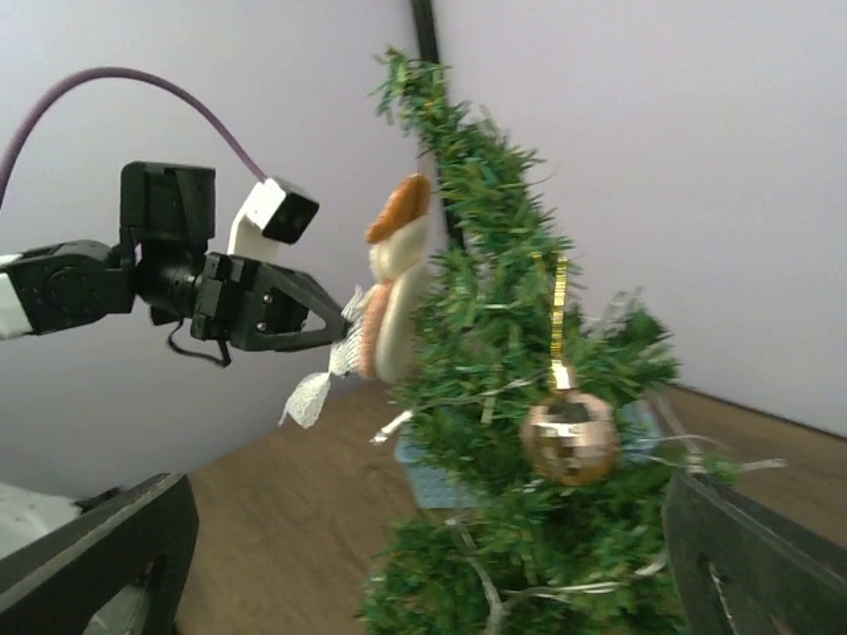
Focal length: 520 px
<question>Which edge of the gold bauble, left or right as the camera sees it, should a person grab to hold it at the end farthest from the gripper?</question>
<answer>right</answer>
<question>If you read the photo like a line of English text, does the gold bauble come after or before the middle?</question>
<answer>after</answer>
